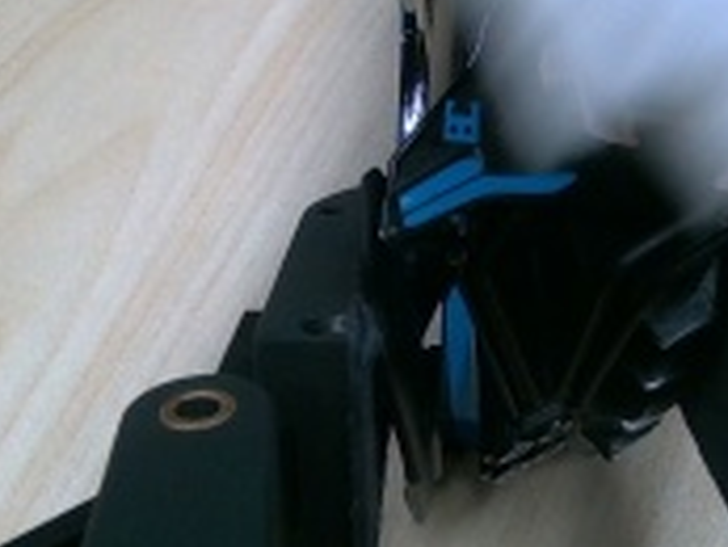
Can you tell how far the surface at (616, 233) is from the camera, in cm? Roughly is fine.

Roughly 7 cm

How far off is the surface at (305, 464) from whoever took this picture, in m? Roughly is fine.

Roughly 0.08 m

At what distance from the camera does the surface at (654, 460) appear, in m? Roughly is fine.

Roughly 0.13 m

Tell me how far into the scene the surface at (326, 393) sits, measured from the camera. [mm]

Roughly 74 mm

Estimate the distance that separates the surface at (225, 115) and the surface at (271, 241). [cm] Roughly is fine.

Roughly 3 cm

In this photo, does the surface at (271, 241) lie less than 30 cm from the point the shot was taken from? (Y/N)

Y

